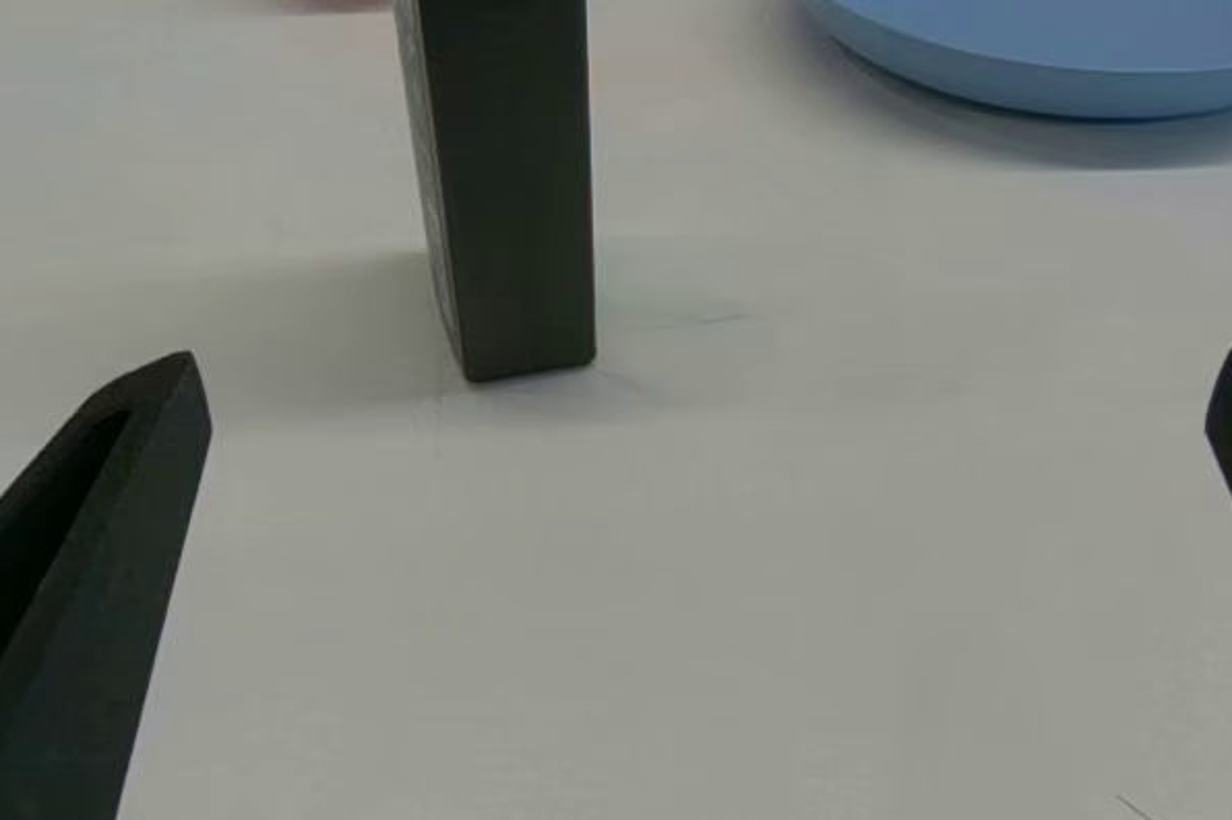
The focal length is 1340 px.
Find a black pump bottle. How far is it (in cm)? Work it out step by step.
Position in the image: (490, 56)
Opposite edges: (399, 41), (588, 41)
Span in pixels = 588 - 399 = 189 px
Actual span ~ 3.7 cm
Distance from the camera = focal length * actual span / span in pixels = 1340 * 3.7 / 189 = 26.2 cm
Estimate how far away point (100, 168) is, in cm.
40.4
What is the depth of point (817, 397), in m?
0.312
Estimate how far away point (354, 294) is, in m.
0.348
